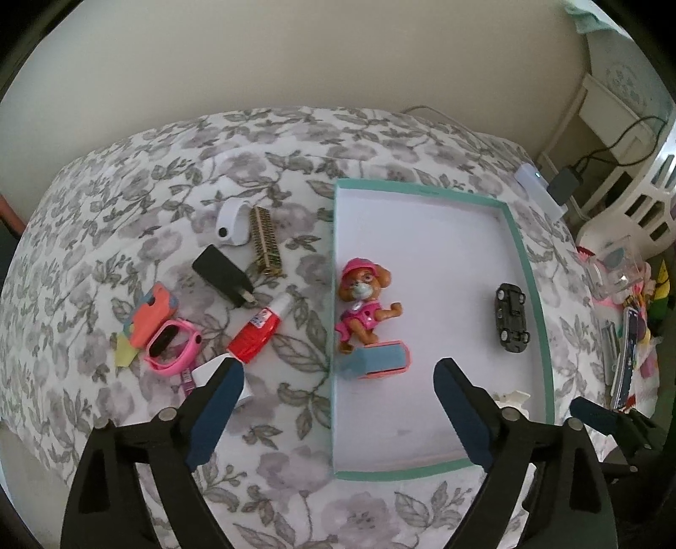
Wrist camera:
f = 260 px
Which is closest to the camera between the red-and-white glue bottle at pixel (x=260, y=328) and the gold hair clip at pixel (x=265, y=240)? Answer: the red-and-white glue bottle
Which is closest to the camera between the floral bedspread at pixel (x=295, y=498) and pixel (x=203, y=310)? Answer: the floral bedspread at pixel (x=295, y=498)
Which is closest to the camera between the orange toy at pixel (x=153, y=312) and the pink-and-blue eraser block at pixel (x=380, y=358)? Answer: the pink-and-blue eraser block
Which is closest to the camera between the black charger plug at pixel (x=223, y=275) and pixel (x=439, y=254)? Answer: the black charger plug at pixel (x=223, y=275)
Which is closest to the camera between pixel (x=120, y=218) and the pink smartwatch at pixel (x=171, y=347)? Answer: the pink smartwatch at pixel (x=171, y=347)
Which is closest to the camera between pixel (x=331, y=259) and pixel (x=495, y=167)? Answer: pixel (x=331, y=259)
